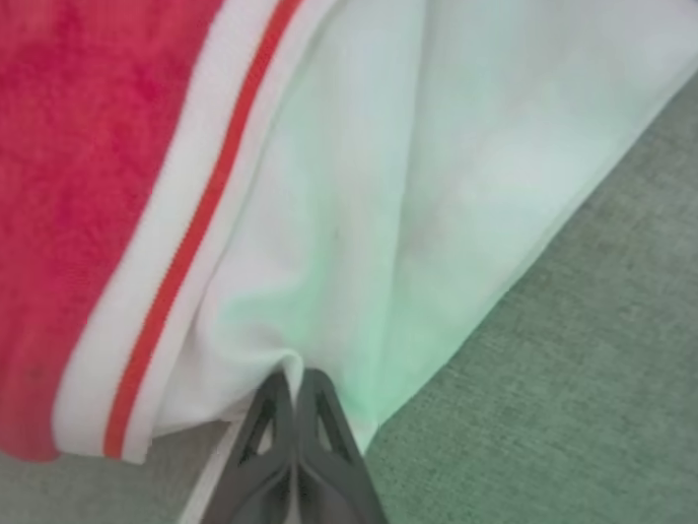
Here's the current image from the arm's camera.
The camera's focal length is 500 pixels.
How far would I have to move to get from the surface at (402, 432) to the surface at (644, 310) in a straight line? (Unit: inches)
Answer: 2.2 in
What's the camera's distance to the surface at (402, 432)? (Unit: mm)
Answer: 118 mm
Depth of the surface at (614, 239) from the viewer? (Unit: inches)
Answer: 4.3 in
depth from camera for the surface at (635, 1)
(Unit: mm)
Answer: 98 mm
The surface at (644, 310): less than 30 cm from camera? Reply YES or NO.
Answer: YES
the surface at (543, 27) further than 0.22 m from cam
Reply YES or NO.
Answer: NO
